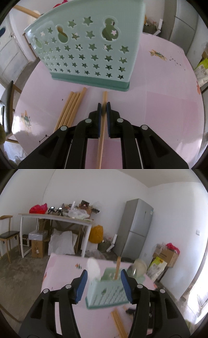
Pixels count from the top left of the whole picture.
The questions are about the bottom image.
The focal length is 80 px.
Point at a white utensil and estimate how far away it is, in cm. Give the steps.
Location: (93, 269)
Edges: (90, 257), (95, 279)
Size in pixels = sqrt((95 - 90)^2 + (279 - 257)^2) = 23 px
True size: about 5.5 cm
Distance = focal length * true size / size in pixels = 80 * 5.5 / 23 = 19.1 cm
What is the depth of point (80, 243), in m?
1.77
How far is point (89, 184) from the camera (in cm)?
158.3
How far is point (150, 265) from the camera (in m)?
1.29
